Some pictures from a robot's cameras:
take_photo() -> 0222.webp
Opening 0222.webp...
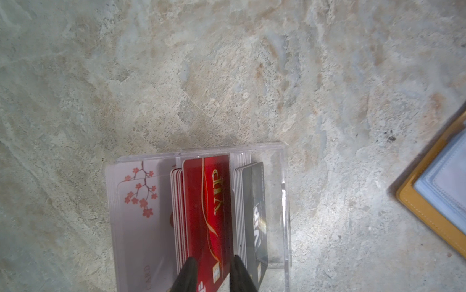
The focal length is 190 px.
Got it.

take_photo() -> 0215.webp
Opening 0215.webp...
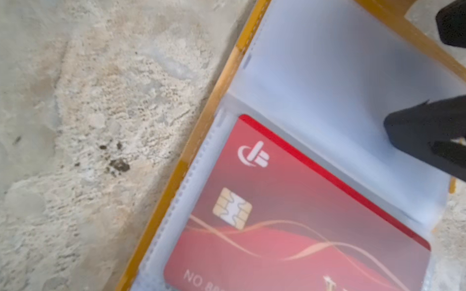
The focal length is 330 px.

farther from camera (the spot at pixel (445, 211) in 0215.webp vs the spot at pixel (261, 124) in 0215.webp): the spot at pixel (445, 211) in 0215.webp
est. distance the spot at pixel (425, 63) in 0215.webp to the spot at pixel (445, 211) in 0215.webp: 2.3 inches
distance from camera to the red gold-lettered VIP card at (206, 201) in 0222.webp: 4.6 inches
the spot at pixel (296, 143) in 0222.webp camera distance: 6.8 inches
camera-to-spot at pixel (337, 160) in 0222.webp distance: 6.8 inches
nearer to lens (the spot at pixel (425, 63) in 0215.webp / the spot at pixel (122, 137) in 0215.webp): the spot at pixel (122, 137) in 0215.webp
